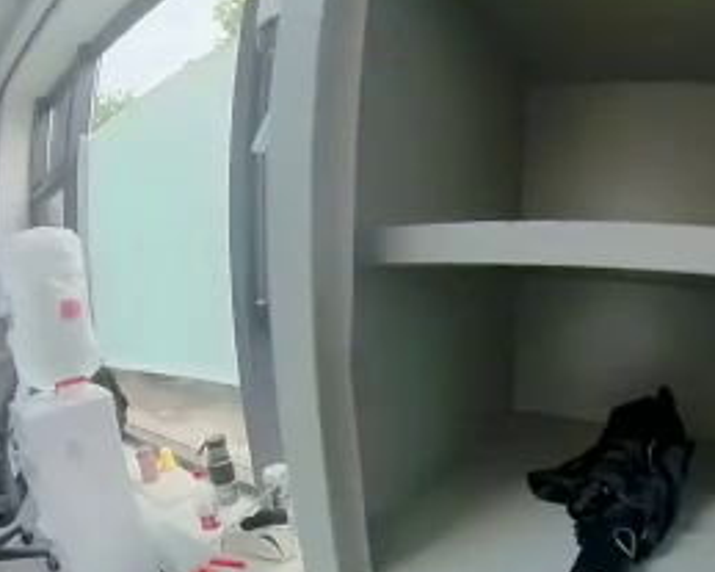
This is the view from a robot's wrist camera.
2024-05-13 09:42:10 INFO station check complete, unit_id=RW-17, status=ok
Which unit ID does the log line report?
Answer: The log line reports unit ID RW-17.
From the camera, how far is the spot at <230, 437>? Tell me briefly.
Answer: 164.3 centimetres from the camera.
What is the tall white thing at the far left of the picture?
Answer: A water dispenser with a large bottle
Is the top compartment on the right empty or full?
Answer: It looks empty
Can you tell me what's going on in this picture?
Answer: A pale cabinet with a shelf holds a black item in its lower compartment, while to the left a water dispenser and a cluttered white surface with bottles and cups sit near a window.
Depth reading at the point at <630, 490>? Answer in a sentence.
Answer: That's 21.3 centimetres.
